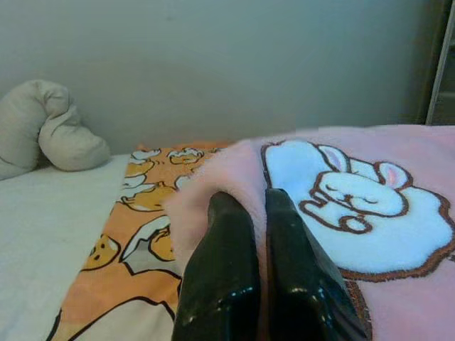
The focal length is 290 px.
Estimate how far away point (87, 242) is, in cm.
56.3
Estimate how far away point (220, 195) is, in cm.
8.8
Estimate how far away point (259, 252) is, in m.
0.071
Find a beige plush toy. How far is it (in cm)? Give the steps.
Location: (40, 117)
Endpoints: (44, 81), (54, 165)
Size in pixels = √((54 - 44)² + (165 - 81)²) = 85 px
Real size ≈ 27.4 cm
Distance = focal length × real size / size in pixels = 290 × 27.4 / 85 = 93.5 cm
